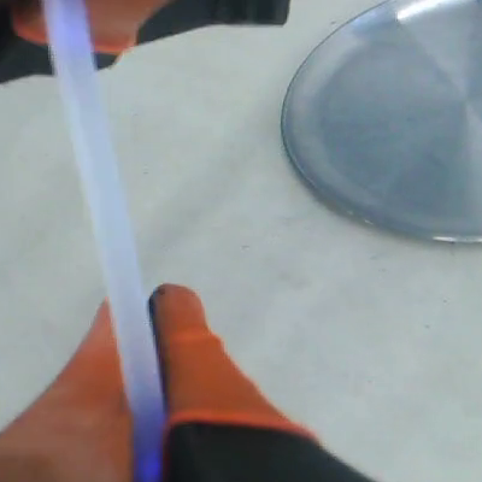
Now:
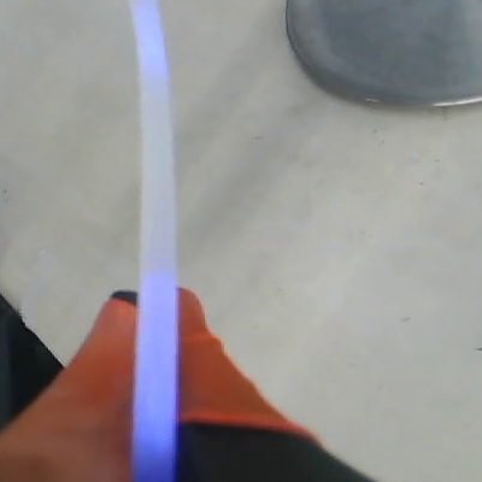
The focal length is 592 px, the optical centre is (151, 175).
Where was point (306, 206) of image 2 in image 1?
[297, 335]
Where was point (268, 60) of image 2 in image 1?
[259, 163]
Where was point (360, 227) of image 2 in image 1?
[358, 369]
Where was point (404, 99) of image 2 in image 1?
[408, 226]
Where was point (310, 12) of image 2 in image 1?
[307, 118]
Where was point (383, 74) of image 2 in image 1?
[385, 195]
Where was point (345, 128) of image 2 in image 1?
[342, 249]
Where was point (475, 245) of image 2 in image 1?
out of view
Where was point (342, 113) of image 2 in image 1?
[339, 232]
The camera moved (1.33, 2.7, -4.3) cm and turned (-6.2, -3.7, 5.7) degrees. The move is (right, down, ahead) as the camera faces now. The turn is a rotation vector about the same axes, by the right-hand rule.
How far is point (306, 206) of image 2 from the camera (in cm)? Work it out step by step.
Same point in image 1: (297, 335)
Lens distortion: small
Without the rotation = (297, 335) rotated by (6.2, 3.7, -5.7) degrees = (347, 253)
Disparity in y = 253 - 206 = 47 px
Pixels from centre = 253 - 175 = 78 px
Depth = (focal length * move down - pixels from centre * move ahead) / disparity = (592 * 2.7 - 78 * (-4.3)) / 47 = (1598.4 - (-335.4)) / 47 = 1933.8 / 47 = 41.1 cm
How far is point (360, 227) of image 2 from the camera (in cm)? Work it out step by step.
Same point in image 1: (358, 369)
Lens distortion: small
Without the rotation = (358, 369) rotated by (6.2, 3.7, -5.7) degrees = (411, 281)
Disparity in y = 281 - 227 = 54 px
Pixels from centre = 281 - 175 = 106 px
Depth = (focal length * move down - pixels from centre * move ahead) / disparity = (592 * 2.7 - 106 * (-4.3)) / 54 = (1598.4 - (-455.8)) / 54 = 2054.2 / 54 = 38.0 cm
